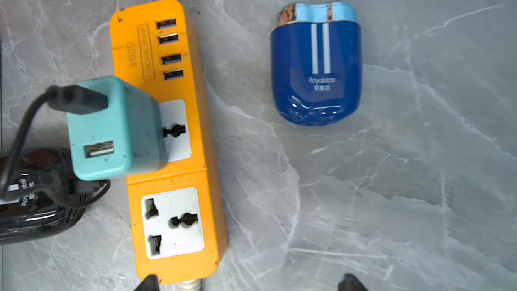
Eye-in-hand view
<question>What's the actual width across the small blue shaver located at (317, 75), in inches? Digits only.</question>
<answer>2.1</answer>
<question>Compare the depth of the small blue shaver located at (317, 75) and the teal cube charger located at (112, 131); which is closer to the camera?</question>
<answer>teal cube charger</answer>
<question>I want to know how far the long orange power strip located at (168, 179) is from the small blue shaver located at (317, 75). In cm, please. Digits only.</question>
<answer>10.4</answer>
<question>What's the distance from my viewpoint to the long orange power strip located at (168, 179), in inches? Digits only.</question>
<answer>6.0</answer>
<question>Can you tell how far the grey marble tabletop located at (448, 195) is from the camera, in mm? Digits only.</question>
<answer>172</answer>
